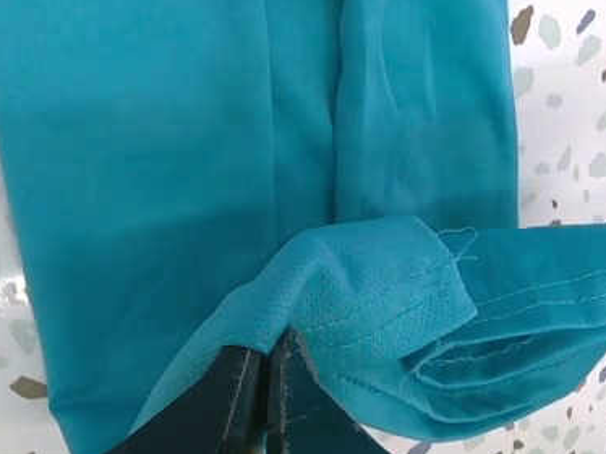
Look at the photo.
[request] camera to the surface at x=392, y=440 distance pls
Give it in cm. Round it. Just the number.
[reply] 32
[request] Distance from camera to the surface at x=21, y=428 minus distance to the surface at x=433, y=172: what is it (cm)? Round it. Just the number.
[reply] -6
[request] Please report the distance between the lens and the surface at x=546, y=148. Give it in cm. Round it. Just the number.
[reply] 33
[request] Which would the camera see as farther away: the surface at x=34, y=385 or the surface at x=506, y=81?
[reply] surface at x=506, y=81
